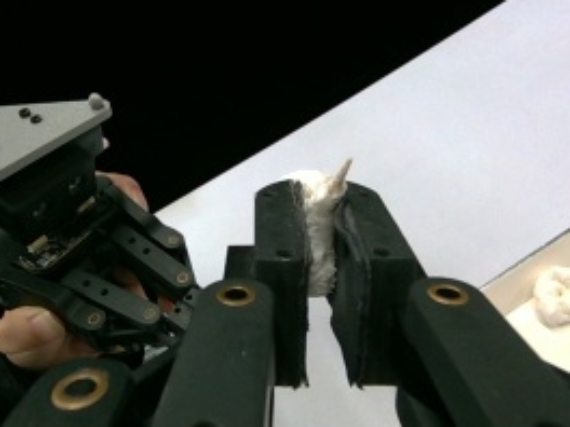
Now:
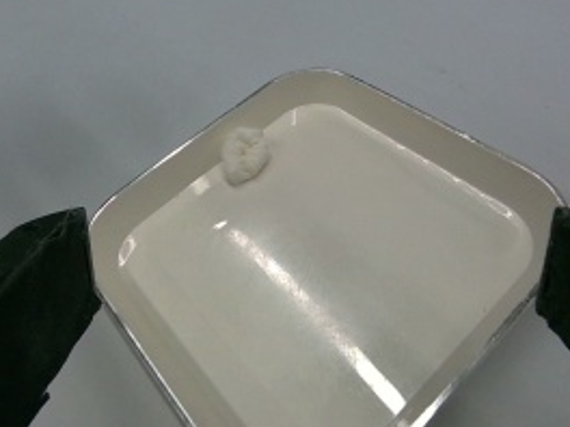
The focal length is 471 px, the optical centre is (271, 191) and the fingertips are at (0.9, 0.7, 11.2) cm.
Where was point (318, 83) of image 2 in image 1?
out of view
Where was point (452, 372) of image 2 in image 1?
out of view
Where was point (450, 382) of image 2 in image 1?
out of view
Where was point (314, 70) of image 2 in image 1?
out of view
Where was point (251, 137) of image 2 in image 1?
[569, 277]
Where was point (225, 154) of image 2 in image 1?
[540, 294]
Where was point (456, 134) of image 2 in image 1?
out of view
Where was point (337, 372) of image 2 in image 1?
out of view
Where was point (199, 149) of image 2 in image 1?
[509, 288]
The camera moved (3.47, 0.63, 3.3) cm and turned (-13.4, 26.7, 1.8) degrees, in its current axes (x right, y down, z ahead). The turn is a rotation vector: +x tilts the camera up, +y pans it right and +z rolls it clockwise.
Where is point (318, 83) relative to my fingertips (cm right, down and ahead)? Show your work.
Match in image 1: out of view, so can't triangulate
Estimated depth: about 23.7 cm
Right of the camera = (x - centre x) * depth / focal length = (318 - 271) * 23.7 / 471 = 2.4 cm
Down from the camera = (y - centre y) * depth / focal length = (83 - 191) * 23.7 / 471 = -5.4 cm
Offset = (right, down, depth) - fingertips = (2.4, -5.4, 23.7) - (0.9, 0.7, 11.2) = (1.5, -6.1, 12.5) cm
Would closing now pinch that exact spot? no
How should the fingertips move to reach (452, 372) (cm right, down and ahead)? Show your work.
Match in image 1: out of view, so can't triangulate
Estimated depth: about 14.4 cm
Right of the camera = (x - centre x) * depth / focal length = (452 - 271) * 14.4 / 471 = 5.5 cm
Down from the camera = (y - centre y) * depth / focal length = (372 - 191) * 14.4 / 471 = 5.5 cm
Offset = (right, down, depth) - fingertips = (5.5, 5.5, 14.4) - (0.9, 0.7, 11.2) = (4.6, 4.8, 3.2) cm
Would closing now pinch that exact spot? no
